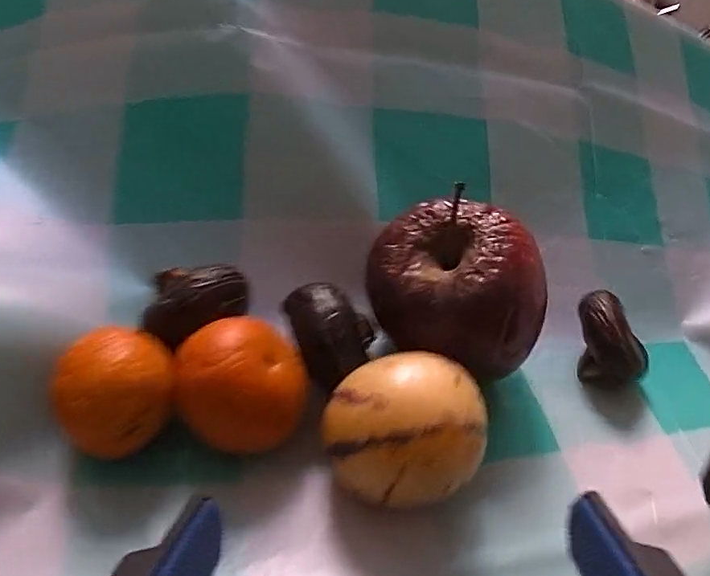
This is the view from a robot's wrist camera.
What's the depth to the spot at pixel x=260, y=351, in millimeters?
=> about 142 millimeters
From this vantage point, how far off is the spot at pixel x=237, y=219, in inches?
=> about 7.9 inches
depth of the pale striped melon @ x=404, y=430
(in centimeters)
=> about 12.2 centimeters
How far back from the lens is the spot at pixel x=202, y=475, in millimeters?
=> about 140 millimeters
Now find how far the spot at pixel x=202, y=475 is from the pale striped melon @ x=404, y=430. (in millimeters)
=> about 67 millimeters
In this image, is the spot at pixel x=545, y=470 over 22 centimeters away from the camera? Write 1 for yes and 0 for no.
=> 0
